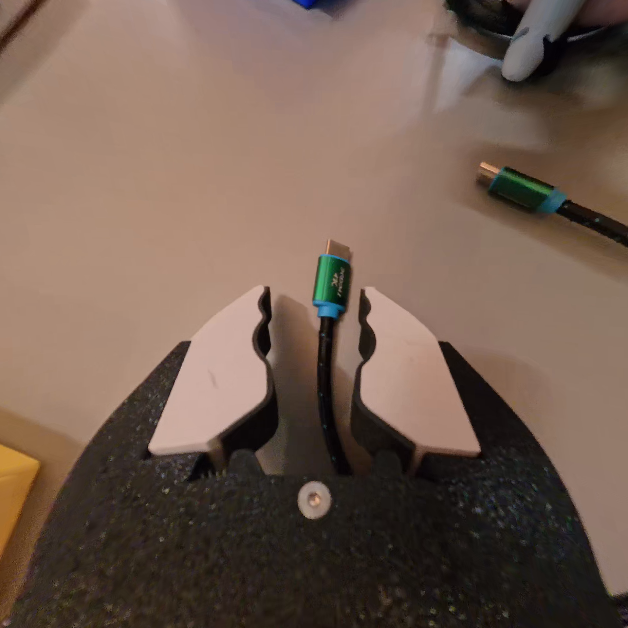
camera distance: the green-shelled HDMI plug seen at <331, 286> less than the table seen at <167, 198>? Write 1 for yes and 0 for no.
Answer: 1
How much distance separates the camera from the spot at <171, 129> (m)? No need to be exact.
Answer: 0.20 m
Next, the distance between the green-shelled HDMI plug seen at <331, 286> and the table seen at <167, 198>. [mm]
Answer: 132 mm
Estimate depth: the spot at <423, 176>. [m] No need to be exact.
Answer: 0.16 m
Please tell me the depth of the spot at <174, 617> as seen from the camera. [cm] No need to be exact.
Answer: 4 cm
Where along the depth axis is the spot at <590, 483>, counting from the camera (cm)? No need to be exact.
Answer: 11 cm
